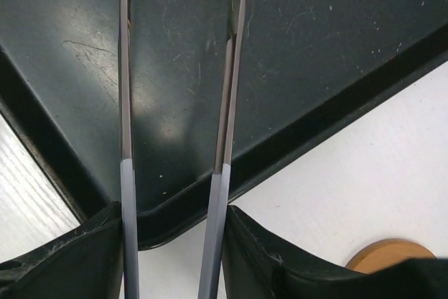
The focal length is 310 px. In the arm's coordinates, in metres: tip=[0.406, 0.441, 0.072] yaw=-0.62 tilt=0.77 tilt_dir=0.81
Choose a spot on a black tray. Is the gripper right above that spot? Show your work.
Black tray: pixel (336, 53)
Going straight down, the gripper lands at: (163, 190)
Gap right in the picture ≈ 0.113 m
Gap up in the picture ≈ 0.089 m
Picture right, in the arm's axes = (cos(yaw), sin(yaw)) = (cos(-0.62), sin(-0.62)) = (0.814, -0.581)
Picture up, in the arm's axes = (-sin(yaw), cos(yaw)) = (0.581, 0.814)
Move = gap right · picture right + gap up · picture up = 0.113 · (0.814, -0.581) + 0.089 · (0.581, 0.814) = (0.144, 0.007) m
Target = tip + move = (0.406, 0.441) + (0.144, 0.007) = (0.550, 0.448) m
Distance to move = √(0.144² + 0.007²) = 0.144 m
Lined up (within 0.02 m)? 0.144 ≥ 0.02, so no
